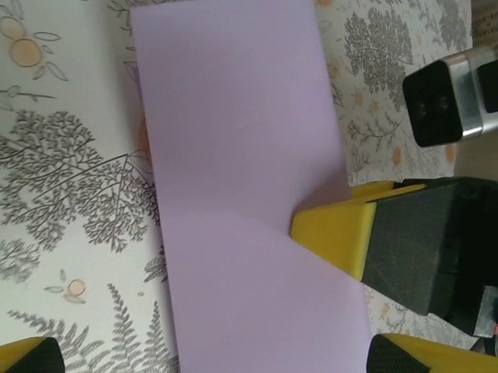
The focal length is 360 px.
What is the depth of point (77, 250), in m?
0.162
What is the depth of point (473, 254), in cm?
15.8
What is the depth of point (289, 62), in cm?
16.9
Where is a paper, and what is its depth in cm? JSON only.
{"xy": [241, 202], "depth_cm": 17.6}
